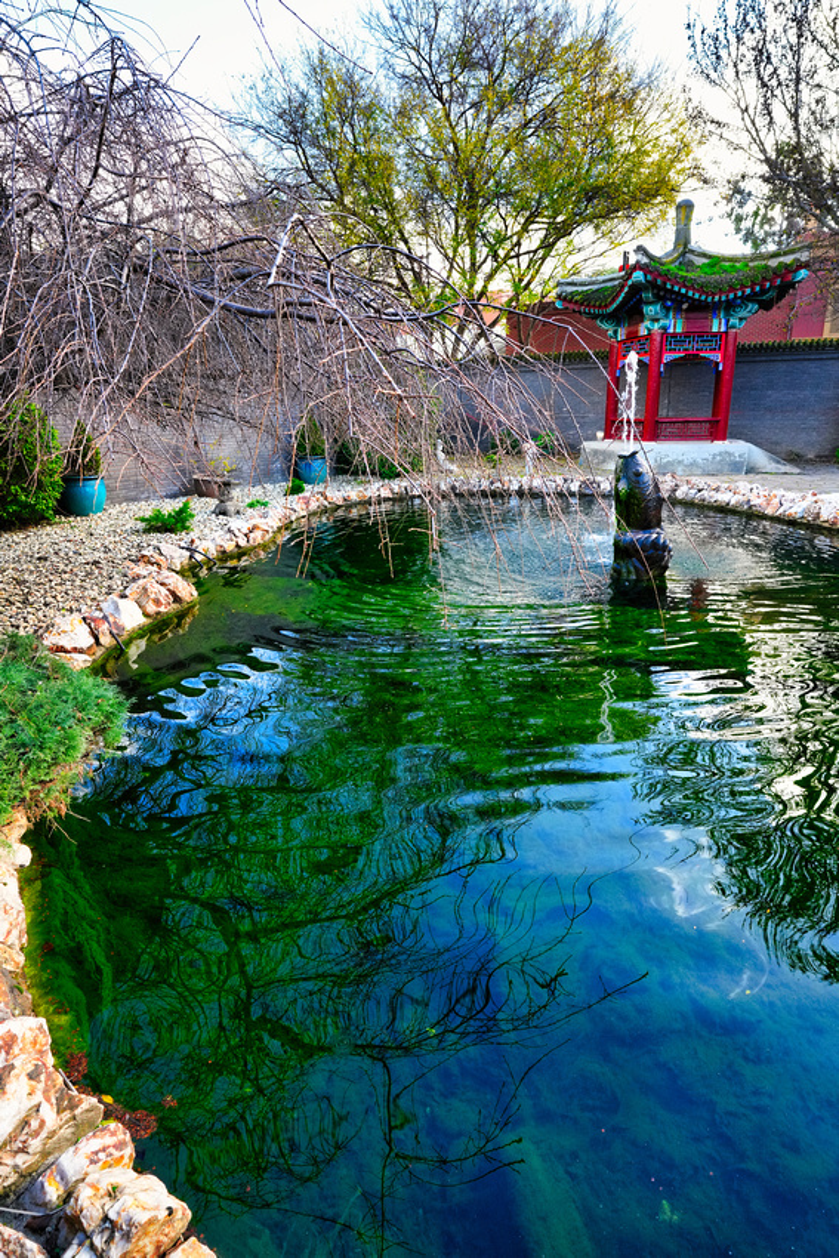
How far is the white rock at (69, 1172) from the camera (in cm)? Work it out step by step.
Edges: (17, 1202), (132, 1139)
Actual span ≈ 33.6 cm
Span in pixels = √((132 - 17)² + (1202 - 1139)²) = 131 px
Focal length ≈ 740 px
Depth = focal length · actual span / span in pixels = 740 · 33.6 / 131 = 189.8 cm
